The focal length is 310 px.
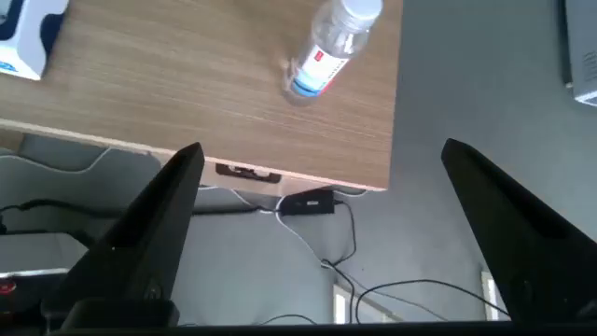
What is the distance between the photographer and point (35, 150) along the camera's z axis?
828 millimetres

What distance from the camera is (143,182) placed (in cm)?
90.9

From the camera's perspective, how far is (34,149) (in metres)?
0.828
